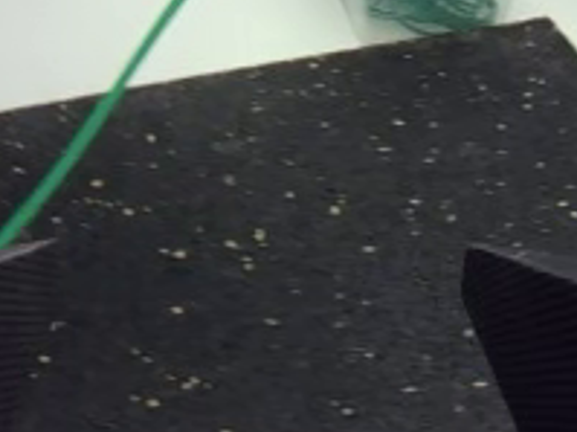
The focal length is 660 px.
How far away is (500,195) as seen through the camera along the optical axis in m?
0.420

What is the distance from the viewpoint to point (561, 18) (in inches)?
22.00

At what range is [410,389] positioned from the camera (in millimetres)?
340

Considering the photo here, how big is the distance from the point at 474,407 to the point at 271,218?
0.171 metres

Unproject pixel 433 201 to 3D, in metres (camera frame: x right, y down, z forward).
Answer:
(0.093, -0.008, 0.419)

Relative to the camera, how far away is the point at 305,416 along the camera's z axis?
33.4 cm

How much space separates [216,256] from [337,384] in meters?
0.110

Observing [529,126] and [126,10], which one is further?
[126,10]

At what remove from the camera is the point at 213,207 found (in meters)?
0.423

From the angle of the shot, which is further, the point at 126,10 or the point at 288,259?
the point at 126,10

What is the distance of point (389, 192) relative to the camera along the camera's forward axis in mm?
426

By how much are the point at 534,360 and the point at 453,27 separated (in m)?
0.493

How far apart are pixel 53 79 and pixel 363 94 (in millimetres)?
260

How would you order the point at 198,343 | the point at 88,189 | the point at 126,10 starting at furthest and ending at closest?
1. the point at 126,10
2. the point at 88,189
3. the point at 198,343

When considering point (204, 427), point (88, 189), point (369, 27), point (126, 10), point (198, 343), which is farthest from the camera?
point (126, 10)

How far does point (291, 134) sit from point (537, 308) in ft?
1.264

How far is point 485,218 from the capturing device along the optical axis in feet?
1.340

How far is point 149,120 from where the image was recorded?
0.474 metres

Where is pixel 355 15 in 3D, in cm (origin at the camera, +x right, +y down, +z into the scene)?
(5.7, -16.6, 53.2)

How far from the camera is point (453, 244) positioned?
15.62 inches

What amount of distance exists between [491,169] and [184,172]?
209mm

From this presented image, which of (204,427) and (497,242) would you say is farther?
(497,242)

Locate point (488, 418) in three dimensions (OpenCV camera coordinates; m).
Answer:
(0.104, 0.110, 0.326)
